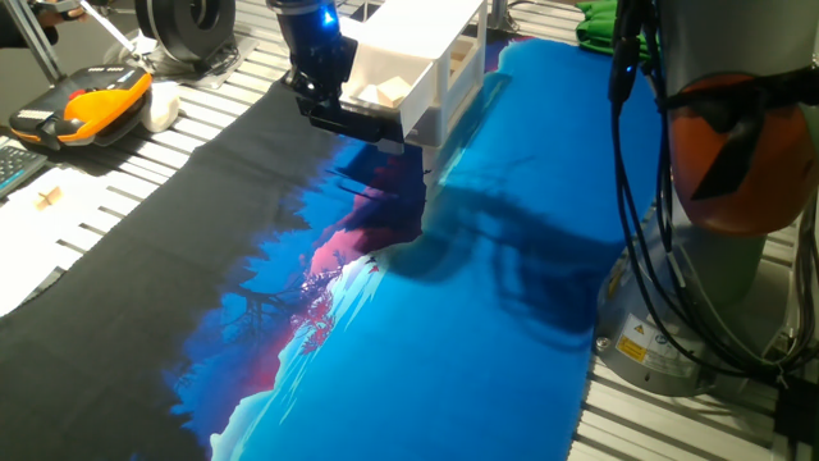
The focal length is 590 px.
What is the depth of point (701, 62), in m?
0.472
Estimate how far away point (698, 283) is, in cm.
64.6
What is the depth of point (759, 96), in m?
0.454
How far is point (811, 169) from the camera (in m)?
0.465
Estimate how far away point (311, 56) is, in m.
0.745
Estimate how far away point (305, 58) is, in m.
0.738
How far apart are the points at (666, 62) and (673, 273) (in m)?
0.257
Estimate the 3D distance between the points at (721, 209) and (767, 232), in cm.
4.0
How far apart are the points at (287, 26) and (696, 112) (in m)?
0.468
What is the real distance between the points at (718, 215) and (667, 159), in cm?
6.7
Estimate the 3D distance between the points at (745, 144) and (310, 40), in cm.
48.6
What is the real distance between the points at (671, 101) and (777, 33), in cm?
9.2
